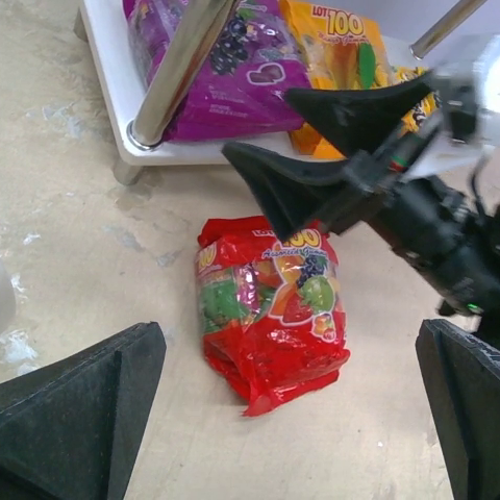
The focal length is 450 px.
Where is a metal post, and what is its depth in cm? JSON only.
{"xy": [167, 98], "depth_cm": 32.0}
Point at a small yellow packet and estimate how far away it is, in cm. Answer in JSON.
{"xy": [338, 36], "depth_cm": 47.6}
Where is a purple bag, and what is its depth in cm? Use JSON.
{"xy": [233, 106], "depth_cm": 36.2}
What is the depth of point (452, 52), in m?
0.22
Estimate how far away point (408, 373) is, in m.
0.54
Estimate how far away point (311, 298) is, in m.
0.40
